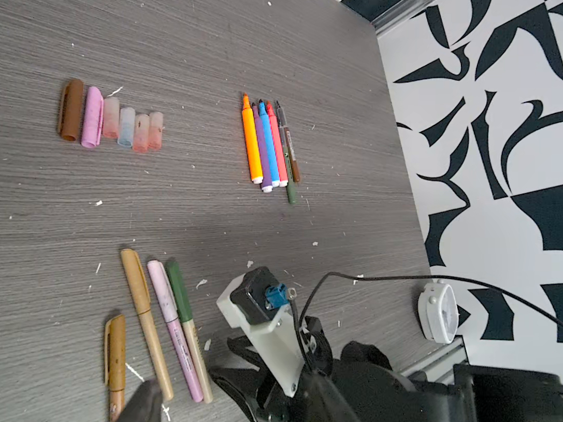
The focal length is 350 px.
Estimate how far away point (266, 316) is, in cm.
26.6
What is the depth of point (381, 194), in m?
0.691
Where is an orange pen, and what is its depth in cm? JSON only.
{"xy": [245, 105], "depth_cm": 48.5}
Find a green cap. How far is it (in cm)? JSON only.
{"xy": [173, 270], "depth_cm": 35.4}
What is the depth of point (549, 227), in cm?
65.3
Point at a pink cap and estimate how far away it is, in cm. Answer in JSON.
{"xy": [94, 99], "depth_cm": 34.3}
